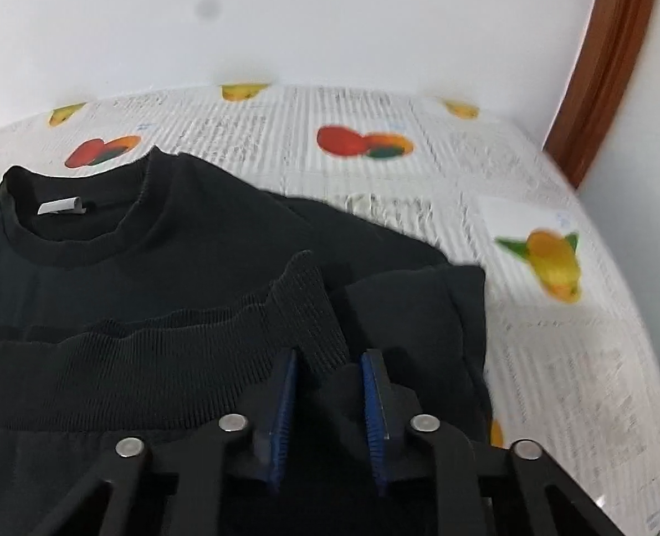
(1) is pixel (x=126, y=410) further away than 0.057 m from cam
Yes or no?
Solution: yes
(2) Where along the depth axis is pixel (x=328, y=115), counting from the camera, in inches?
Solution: Around 12.2 in.
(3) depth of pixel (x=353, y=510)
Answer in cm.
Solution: Close to 9.3 cm.
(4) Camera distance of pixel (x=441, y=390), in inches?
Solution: Depth: 4.9 in.
